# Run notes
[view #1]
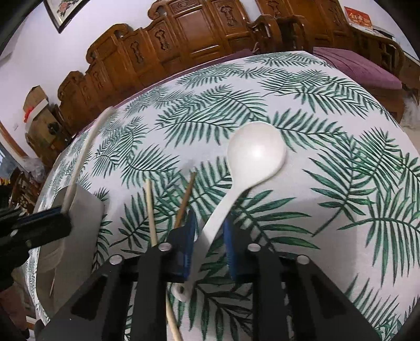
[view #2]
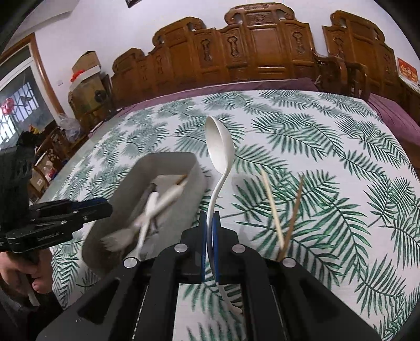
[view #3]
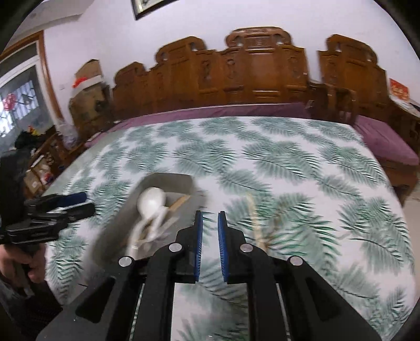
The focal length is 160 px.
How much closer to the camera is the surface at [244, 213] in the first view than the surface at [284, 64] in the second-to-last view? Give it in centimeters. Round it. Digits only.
71
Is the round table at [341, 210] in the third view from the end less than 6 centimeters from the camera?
no
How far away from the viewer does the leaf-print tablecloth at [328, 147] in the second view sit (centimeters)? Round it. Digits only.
24
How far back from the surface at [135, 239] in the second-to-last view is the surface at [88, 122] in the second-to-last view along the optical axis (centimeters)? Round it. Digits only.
120
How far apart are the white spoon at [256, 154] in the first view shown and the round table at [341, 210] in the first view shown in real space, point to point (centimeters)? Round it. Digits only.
9
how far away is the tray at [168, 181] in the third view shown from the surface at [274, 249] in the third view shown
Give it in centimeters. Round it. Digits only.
23
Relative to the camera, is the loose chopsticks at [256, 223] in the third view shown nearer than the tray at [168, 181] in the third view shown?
yes
